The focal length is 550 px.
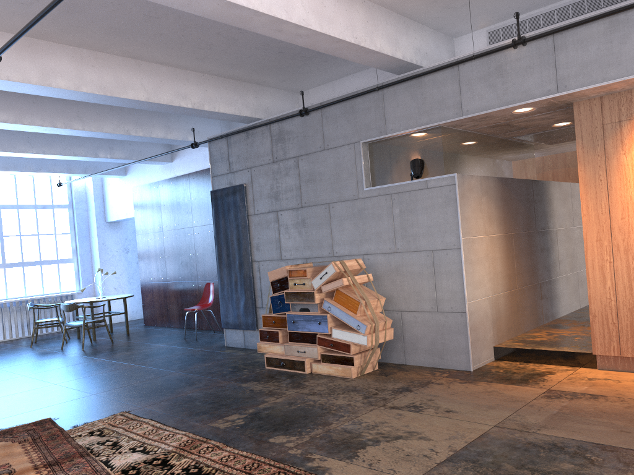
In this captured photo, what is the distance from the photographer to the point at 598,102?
17.6 feet

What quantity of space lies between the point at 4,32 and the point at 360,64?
14.0ft

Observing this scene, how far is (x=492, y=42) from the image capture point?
6620 millimetres

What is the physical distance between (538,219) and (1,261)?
11292 mm

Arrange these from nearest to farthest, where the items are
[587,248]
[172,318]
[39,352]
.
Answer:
[587,248] < [39,352] < [172,318]

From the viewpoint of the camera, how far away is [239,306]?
8.46 metres

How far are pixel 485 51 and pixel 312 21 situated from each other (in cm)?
182

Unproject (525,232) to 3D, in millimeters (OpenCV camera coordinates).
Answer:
(2436, -226, 7197)

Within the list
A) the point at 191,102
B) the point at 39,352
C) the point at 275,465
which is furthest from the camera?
the point at 39,352

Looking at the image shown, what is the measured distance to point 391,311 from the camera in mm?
6585

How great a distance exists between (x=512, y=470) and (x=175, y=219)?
9380mm

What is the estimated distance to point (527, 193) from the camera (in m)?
7.31

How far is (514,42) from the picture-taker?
207 inches

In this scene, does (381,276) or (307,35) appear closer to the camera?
(307,35)

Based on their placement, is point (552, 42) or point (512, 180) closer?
point (552, 42)

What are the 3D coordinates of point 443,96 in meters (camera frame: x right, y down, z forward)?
(1.12, -1.65, 5.94)

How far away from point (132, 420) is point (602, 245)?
480 cm

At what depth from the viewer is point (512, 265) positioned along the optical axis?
6.83 meters

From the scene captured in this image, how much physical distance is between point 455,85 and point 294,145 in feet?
8.25

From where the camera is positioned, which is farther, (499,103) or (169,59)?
(169,59)

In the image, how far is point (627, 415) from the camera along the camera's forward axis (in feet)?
13.8

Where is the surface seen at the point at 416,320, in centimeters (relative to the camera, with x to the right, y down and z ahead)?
(89, 83, 635)

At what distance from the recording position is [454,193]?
19.4 feet
